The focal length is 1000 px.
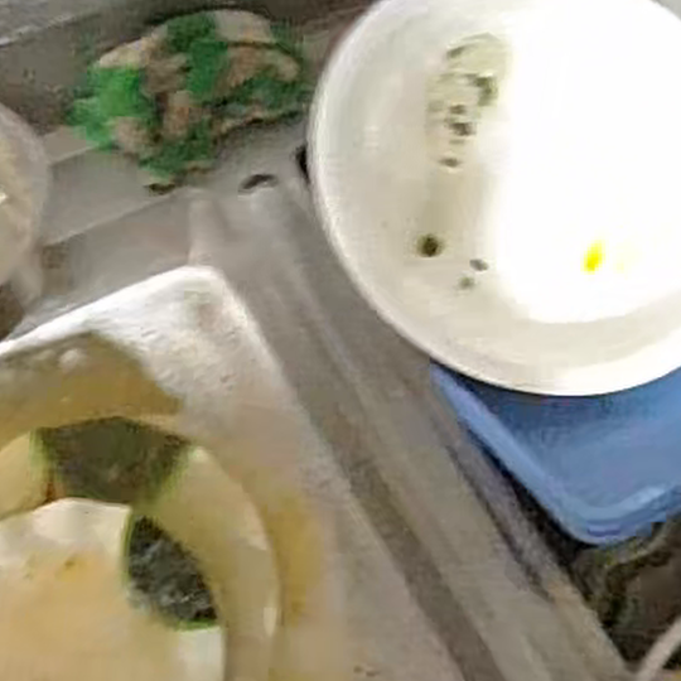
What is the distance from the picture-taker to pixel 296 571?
0.57m

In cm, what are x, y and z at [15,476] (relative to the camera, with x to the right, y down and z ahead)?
(-19.6, 8.2, 59.4)

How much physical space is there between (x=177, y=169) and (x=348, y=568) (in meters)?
0.25

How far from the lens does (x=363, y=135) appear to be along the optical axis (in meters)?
0.56

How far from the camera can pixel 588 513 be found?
0.46 m

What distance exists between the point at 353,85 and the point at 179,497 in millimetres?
258

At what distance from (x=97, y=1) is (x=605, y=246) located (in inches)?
13.15

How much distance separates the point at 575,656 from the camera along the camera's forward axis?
0.48 metres

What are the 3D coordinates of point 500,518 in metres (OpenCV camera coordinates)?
(0.076, 0.085, 0.503)

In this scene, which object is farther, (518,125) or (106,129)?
(518,125)

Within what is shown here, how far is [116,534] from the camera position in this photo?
57.0 centimetres

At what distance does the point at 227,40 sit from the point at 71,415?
0.25m

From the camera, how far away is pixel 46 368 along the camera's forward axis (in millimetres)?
610

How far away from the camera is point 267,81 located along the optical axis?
578mm

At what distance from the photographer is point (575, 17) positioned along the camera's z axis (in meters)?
0.61

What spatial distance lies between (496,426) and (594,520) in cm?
7.1

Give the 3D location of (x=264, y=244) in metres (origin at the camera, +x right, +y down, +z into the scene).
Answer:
(-0.045, -0.057, 0.582)

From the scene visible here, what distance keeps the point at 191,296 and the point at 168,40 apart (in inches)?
6.46

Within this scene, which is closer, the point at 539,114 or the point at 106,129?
the point at 106,129

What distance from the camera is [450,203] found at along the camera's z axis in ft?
2.01
